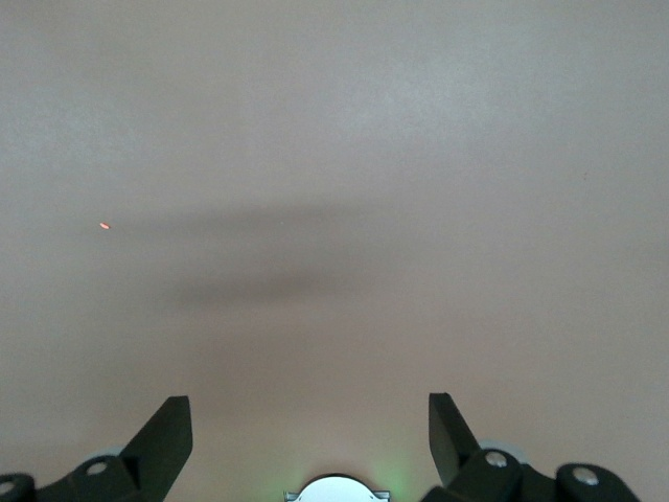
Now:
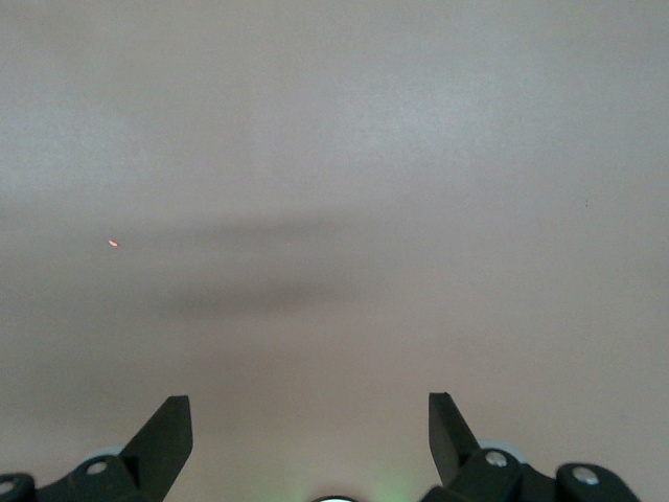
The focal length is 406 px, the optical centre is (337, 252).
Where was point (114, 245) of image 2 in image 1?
[106, 228]
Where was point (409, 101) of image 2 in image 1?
[402, 74]
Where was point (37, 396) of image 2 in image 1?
[35, 381]
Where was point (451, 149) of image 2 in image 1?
[445, 122]
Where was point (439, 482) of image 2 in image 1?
on the gripper
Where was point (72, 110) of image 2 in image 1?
[56, 89]
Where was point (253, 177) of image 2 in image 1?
[244, 155]
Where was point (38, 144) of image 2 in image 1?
[23, 125]
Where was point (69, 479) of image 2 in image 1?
on the gripper
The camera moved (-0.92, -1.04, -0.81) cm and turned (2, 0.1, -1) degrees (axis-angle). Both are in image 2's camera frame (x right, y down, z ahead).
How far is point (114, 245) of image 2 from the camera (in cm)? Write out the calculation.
In image 1: (106, 228)
Lens distortion: small
Corrected for the turn = (106, 228) rotated by (-2, -0.1, 1) degrees = (106, 238)
Parallax in x = 106 − 114 = -8 px, too small to triangulate
Depth ≈ 60.9 cm
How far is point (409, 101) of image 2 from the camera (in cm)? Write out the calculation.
In image 1: (402, 74)
Lens distortion: small
Corrected for the turn = (402, 74) rotated by (-2, -0.1, 1) degrees = (403, 92)
Parallax in y = 92 − 101 = -9 px, too small to triangulate
Depth ≈ 54.8 cm
